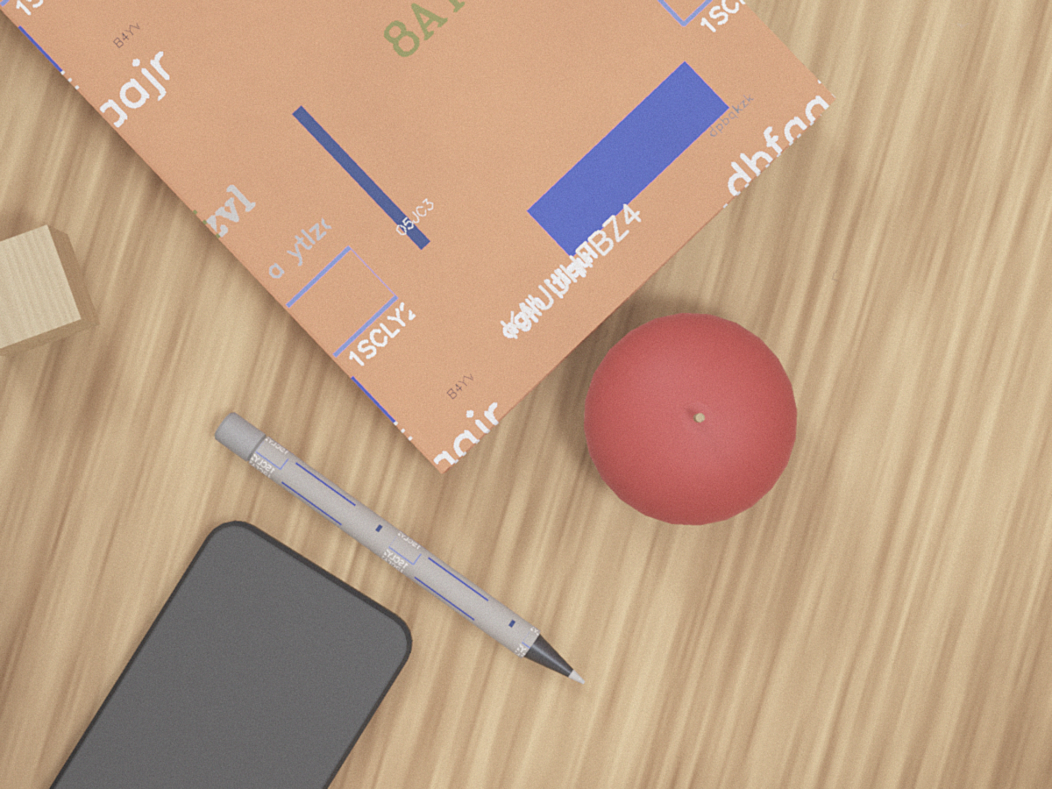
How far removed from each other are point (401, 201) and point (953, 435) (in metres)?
0.19

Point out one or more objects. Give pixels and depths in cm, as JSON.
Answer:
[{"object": "pen", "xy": [389, 543], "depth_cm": 67.7}]

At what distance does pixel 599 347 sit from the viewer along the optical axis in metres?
0.69

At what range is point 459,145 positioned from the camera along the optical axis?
65.6cm

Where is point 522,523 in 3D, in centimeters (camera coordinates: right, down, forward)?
(-0.1, 4.0, 68.8)

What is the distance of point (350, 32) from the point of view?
0.66m

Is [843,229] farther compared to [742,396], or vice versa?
[843,229]

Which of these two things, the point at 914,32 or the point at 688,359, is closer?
the point at 688,359

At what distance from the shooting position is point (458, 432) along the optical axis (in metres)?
0.65

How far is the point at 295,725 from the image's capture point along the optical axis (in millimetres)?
678

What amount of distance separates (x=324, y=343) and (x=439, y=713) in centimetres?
12.3

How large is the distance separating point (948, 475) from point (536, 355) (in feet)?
0.45

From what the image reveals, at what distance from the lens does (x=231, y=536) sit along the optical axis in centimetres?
67.9

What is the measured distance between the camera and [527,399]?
2.259ft

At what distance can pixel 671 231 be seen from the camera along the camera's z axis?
0.66 metres

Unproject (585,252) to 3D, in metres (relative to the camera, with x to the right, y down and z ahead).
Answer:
(0.018, -0.042, 0.655)

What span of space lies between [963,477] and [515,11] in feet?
0.66
